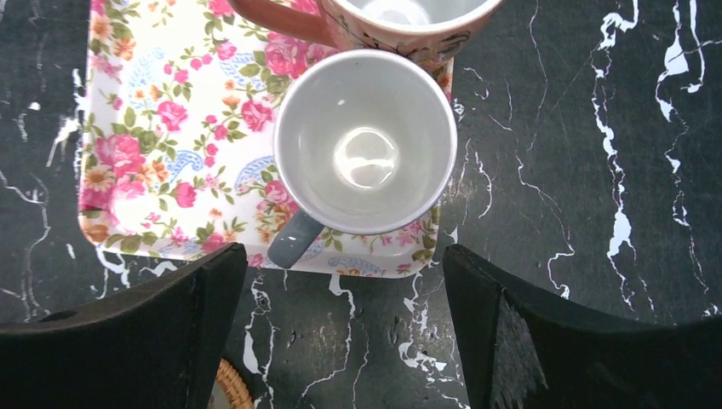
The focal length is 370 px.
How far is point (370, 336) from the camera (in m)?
0.23
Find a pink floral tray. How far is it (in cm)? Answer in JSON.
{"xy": [191, 70], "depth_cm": 22.6}
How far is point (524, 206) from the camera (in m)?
0.23
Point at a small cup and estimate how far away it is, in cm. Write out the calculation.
Position in the image: (386, 94)
Edges: (361, 233), (369, 49)
Span in the image = √((369 − 361)² + (233 − 49)²) = 184 px
Physical span ≈ 6.7 cm
Distance = focal length × physical span ÷ span in the image = 370 × 6.7 ÷ 184 = 13.5 cm
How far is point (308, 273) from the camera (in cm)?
23.1
